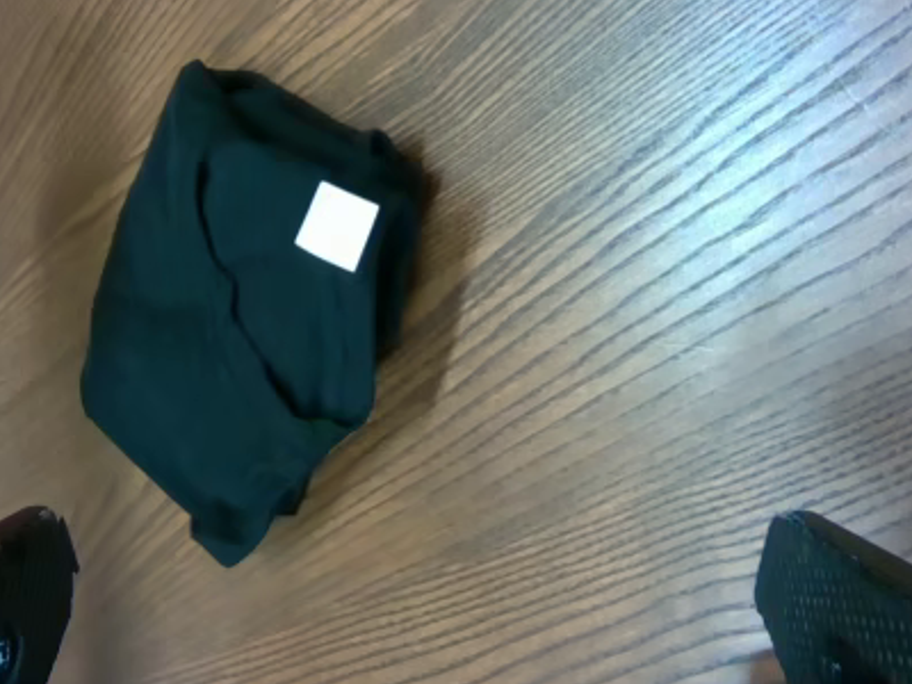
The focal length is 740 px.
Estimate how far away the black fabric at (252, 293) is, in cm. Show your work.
Physical size ≈ 21.9 cm
Edge pixels: (178, 502), (316, 113)
Size in pixels = sqrt((316 - 178)^2 + (502 - 113)^2) = 413 px
Depth = focal length * physical size / size in pixels = 740 * 21.9 / 413 = 39.2 cm
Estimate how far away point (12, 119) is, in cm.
51.4
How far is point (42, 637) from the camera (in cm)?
8.8
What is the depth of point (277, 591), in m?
0.40
